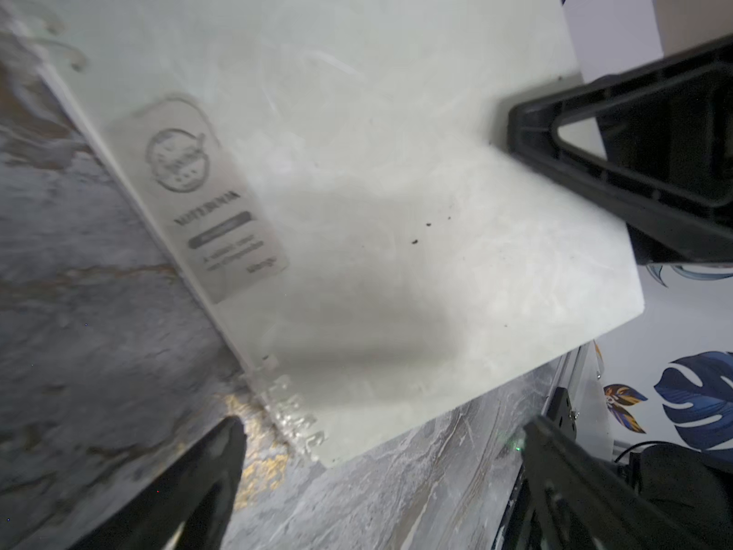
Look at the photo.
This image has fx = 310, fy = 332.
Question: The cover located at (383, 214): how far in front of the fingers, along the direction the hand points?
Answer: The cover located at (383, 214): 4.3 centimeters.

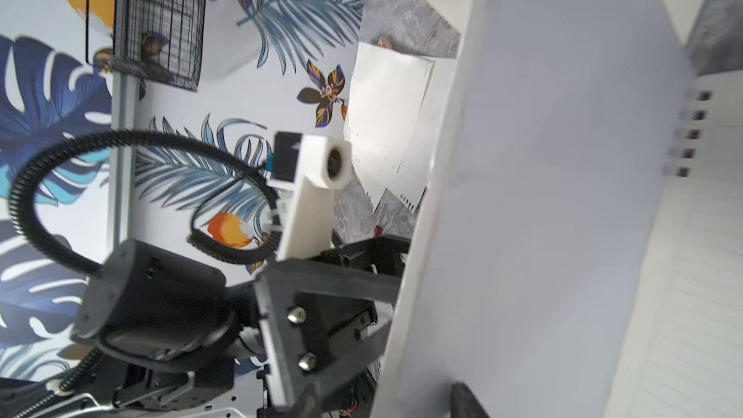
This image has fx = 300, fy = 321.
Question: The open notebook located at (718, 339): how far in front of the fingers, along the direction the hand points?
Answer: The open notebook located at (718, 339): 5.4 centimeters.

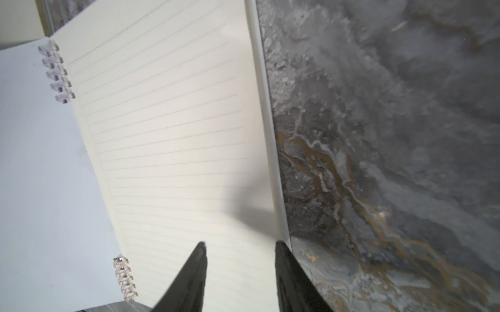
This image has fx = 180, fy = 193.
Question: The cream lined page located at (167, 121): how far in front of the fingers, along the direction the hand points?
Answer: The cream lined page located at (167, 121): 5.6 centimeters.

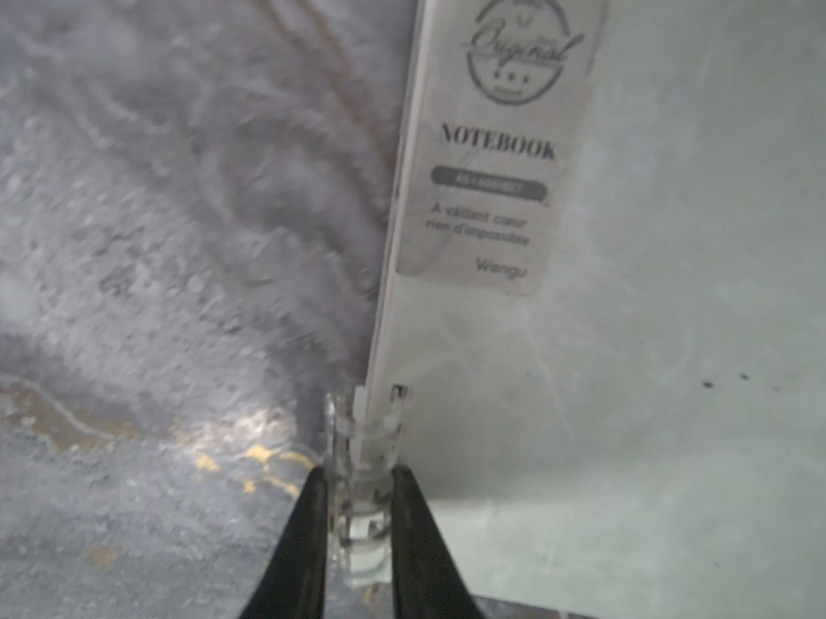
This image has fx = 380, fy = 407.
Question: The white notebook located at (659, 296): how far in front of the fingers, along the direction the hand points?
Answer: The white notebook located at (659, 296): 1.0 centimeters.

